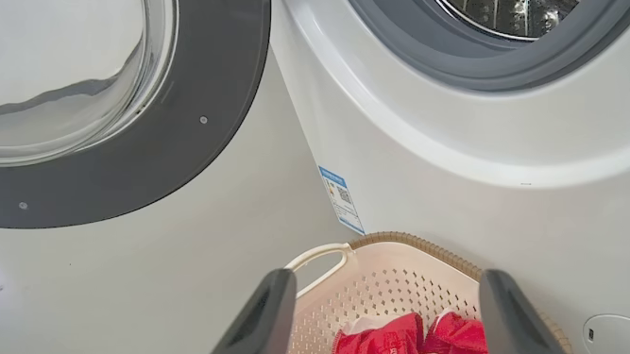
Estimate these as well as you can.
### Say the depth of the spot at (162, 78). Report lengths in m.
0.517 metres

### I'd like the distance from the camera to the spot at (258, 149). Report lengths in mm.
1201 millimetres

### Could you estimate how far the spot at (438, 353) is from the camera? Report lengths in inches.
17.6 inches

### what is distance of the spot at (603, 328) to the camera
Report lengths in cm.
38.3 centimetres

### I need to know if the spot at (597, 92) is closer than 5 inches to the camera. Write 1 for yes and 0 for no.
0

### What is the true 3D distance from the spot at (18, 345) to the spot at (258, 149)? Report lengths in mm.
641 millimetres

